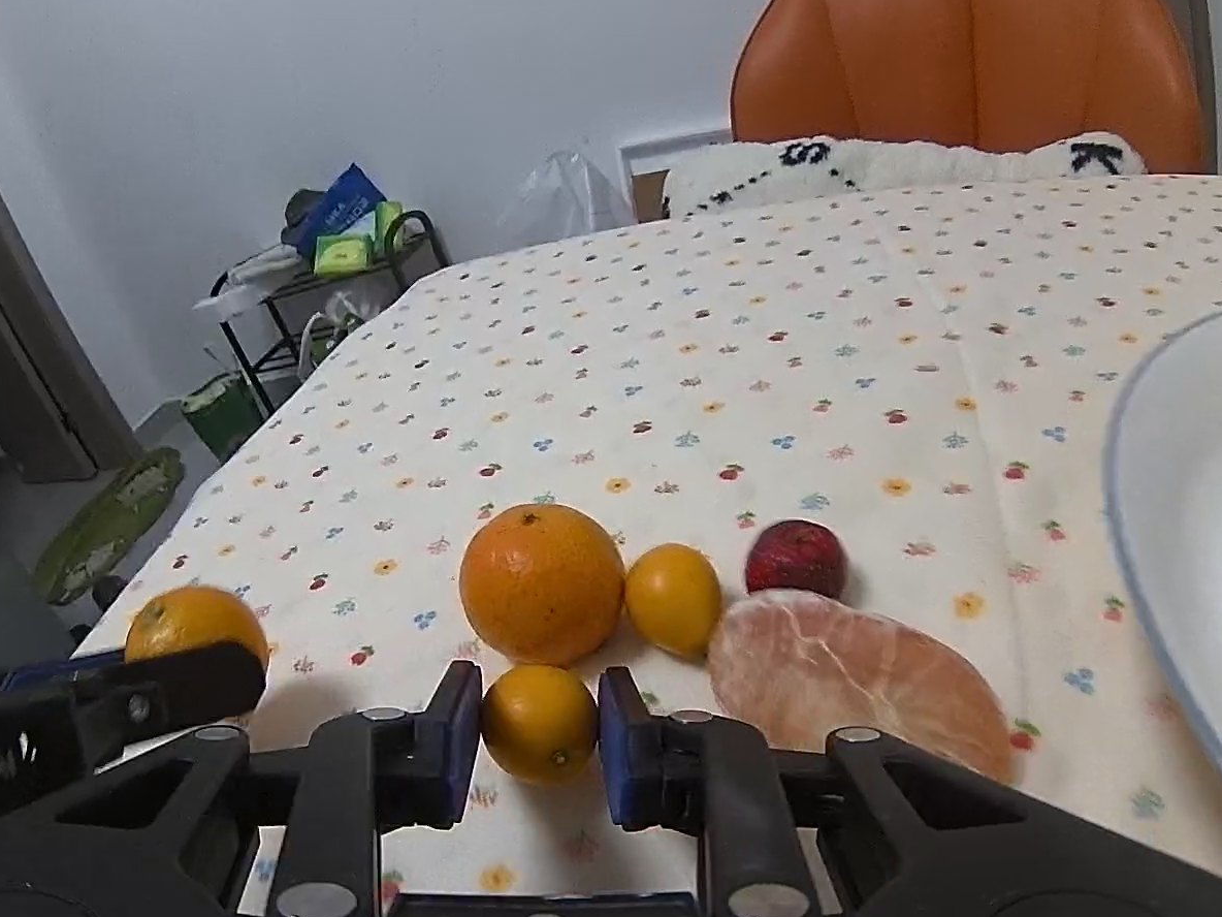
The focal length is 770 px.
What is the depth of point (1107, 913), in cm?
4.5
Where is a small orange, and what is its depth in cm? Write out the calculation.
Position in the image: (540, 723)
Edge pixels: (536, 782), (542, 665)
Size in the image = √((542 − 536)² + (782 − 665)²) = 117 px
Real size ≈ 2.1 cm
Depth = focal length × real size ÷ size in the image = 770 × 2.1 ÷ 117 = 13.8 cm
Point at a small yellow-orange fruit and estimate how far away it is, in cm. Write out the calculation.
Position in the image: (672, 597)
Edge pixels: (650, 644), (697, 550)
Size in the image = √((697 − 650)² + (644 − 550)²) = 105 px
Real size ≈ 2.5 cm
Depth = focal length × real size ÷ size in the image = 770 × 2.5 ÷ 105 = 18.3 cm
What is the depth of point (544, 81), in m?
1.537
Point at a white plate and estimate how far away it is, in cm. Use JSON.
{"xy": [1142, 538], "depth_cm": 11.8}
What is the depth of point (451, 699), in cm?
11.8
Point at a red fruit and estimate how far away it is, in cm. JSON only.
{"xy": [796, 559], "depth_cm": 17.4}
